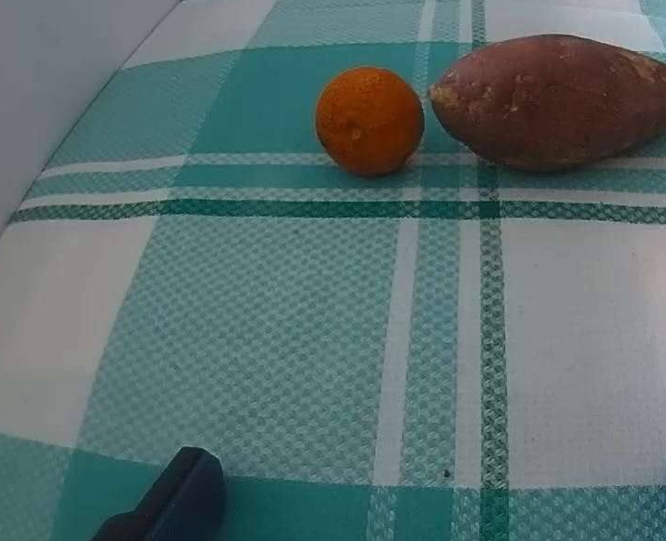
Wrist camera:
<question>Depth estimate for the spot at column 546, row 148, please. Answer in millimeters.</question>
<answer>From where the picture was taken, the spot at column 546, row 148 is about 145 millimeters away.</answer>
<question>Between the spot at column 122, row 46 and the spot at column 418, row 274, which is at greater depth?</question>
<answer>When the spot at column 122, row 46 and the spot at column 418, row 274 are compared by camera distance, the farther is the spot at column 122, row 46.</answer>
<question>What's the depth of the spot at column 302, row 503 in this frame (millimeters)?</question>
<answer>The spot at column 302, row 503 lies at roughly 113 millimeters from the camera.</answer>
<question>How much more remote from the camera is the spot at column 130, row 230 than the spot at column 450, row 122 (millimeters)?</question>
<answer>From the camera, the spot at column 130, row 230 is more distant than the spot at column 450, row 122 by 24 millimeters.</answer>
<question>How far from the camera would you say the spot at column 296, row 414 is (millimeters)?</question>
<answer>The spot at column 296, row 414 sits 127 millimeters from the camera.</answer>
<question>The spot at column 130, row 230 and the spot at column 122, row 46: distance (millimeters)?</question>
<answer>Measured point to point, the spot at column 130, row 230 and the spot at column 122, row 46 are 132 millimeters apart.</answer>
